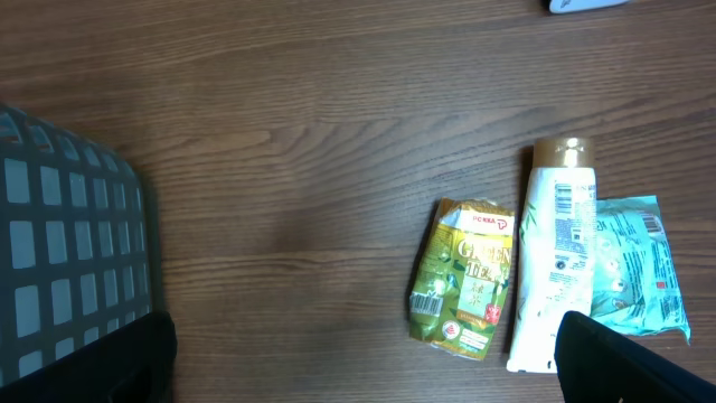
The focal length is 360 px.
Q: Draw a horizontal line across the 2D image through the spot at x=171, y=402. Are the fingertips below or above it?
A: above
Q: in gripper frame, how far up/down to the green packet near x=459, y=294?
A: down by 13.5 centimeters
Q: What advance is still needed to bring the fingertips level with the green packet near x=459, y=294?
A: 17.4 centimeters
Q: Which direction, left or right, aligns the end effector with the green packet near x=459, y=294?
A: right
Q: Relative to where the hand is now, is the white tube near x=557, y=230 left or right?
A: right
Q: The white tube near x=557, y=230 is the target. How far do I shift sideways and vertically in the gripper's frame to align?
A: right by 16.7 centimeters and down by 8.3 centimeters
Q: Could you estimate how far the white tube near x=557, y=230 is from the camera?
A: 30.5 centimeters
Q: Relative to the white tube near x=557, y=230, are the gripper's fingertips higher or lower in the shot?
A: lower
